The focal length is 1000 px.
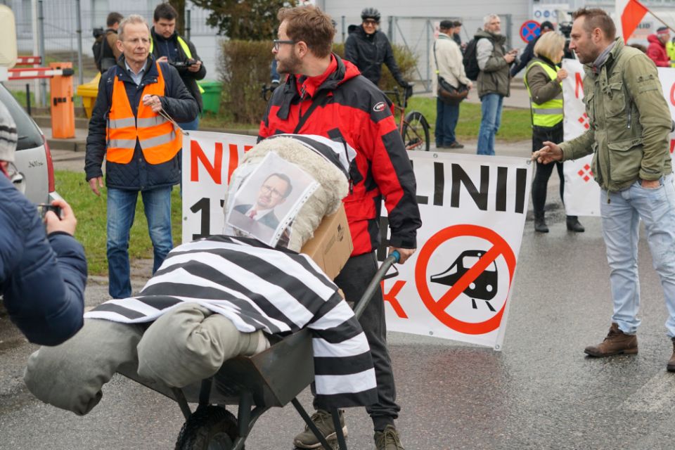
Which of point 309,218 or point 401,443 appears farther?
point 401,443

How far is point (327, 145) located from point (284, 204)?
422mm

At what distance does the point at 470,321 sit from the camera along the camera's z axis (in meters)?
6.07

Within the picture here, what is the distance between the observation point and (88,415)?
5.05m

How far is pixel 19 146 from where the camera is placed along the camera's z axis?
6547 millimetres

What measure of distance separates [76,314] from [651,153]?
3.77 meters

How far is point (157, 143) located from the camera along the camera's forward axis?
267 inches

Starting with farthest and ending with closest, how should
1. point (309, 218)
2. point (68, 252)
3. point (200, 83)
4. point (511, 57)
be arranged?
1. point (200, 83)
2. point (511, 57)
3. point (309, 218)
4. point (68, 252)

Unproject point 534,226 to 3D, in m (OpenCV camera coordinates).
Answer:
(2.01, 0.01, 10.15)

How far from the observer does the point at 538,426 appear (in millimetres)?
4867

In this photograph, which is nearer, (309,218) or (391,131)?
(309,218)

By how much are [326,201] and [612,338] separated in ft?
9.37

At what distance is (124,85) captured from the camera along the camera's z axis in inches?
261

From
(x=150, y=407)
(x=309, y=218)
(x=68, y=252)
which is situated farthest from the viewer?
(x=150, y=407)

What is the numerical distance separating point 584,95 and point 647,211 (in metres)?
0.83

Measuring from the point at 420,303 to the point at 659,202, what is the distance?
1545 mm

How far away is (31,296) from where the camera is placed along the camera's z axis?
262 centimetres

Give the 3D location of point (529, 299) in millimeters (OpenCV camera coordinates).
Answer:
(1411, 551, 7328)

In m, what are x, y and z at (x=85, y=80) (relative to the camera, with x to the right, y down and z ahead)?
(-5.87, -3.36, 23.17)

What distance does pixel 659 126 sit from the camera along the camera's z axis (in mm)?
5504

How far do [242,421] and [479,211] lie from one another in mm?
2946

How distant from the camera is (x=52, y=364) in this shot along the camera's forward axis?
315 centimetres

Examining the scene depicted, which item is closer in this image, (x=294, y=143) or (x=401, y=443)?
(x=294, y=143)
